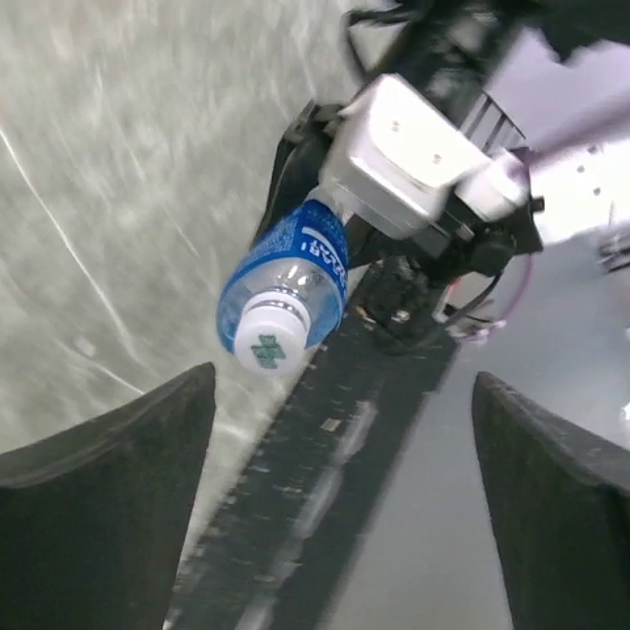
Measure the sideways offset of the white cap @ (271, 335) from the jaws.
Left 3.3 cm.

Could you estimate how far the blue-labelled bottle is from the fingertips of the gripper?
About 8.6 cm.

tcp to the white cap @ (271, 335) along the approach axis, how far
About 4.7 cm.

